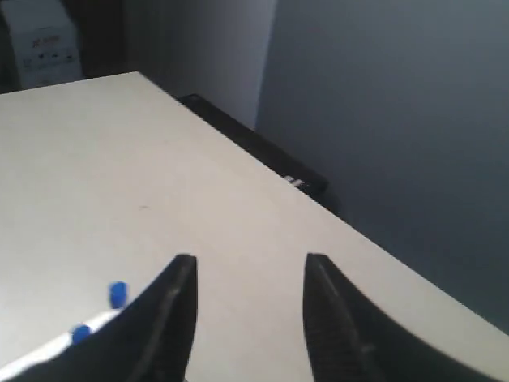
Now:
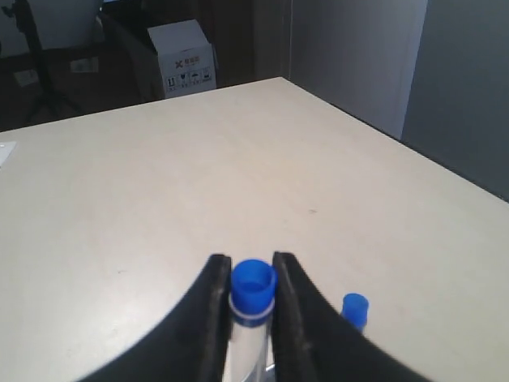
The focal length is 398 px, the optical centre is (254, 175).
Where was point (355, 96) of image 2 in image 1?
[218, 88]
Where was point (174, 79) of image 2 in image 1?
[30, 60]
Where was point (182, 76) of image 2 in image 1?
[40, 56]
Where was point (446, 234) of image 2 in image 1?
[251, 222]
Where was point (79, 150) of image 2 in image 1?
out of view
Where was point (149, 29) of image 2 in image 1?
[3, 2]
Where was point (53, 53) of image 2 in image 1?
out of view
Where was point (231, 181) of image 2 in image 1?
[71, 180]
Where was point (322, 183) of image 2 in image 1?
[159, 181]
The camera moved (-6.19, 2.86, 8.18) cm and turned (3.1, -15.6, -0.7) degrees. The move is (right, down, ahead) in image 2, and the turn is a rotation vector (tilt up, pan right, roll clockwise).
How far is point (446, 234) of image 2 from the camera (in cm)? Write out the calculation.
In image 1: (251, 222)
Lens distortion: small
Corrected for the turn = (251, 222) rotated by (-3.1, 15.6, 0.7) degrees = (362, 247)
Shift in x = 362 − 446 = -84 px
Pixels from centre = 362 − 254 = 108 px
Depth = (focal length × move right − pixels from centre × move ahead) / shift = (398 × (-6.19) − 108 × 8.18) / (-84) = (-2463.62 − 883.44) / (-84) = -3347.06 / (-84) = 39.8 cm
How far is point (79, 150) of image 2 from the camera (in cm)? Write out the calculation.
In image 1: out of view, so can't triangulate
Depth ≈ 57.5 cm
